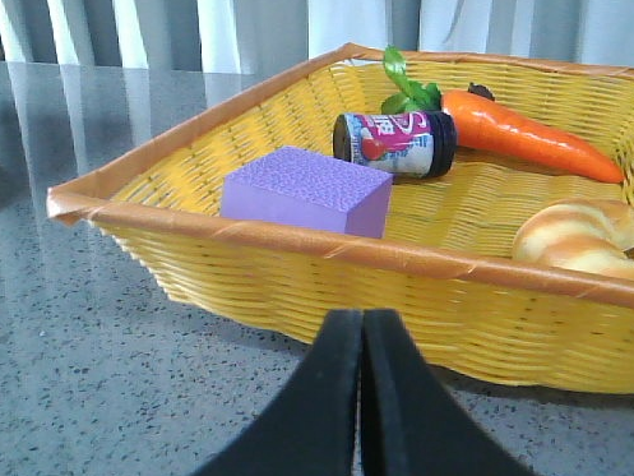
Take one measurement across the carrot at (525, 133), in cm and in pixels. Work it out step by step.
Actual size ≈ 11.2 cm
Edges: (449, 114), (602, 153)
Size in the image = √((602 − 449)² + (153 − 114)²) = 158 px
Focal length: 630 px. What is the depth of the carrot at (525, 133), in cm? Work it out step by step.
Distance = focal length × actual size / size in the image = 630 × 11.2 / 158 = 44.7 cm
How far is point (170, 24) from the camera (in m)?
0.808
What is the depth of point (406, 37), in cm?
74.9
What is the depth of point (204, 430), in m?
0.253
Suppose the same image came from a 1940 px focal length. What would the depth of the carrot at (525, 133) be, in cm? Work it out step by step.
Distance = focal length × actual size / size in the image = 1940 × 11.2 / 158 = 137.5 cm
